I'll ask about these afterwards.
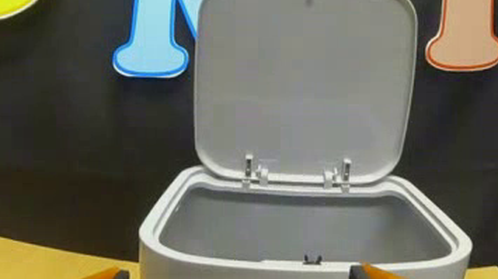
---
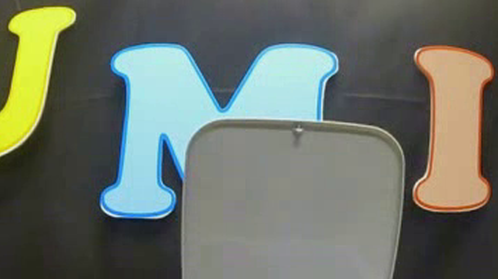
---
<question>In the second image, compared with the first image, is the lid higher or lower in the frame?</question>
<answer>lower</answer>
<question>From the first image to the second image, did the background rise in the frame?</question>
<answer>no</answer>
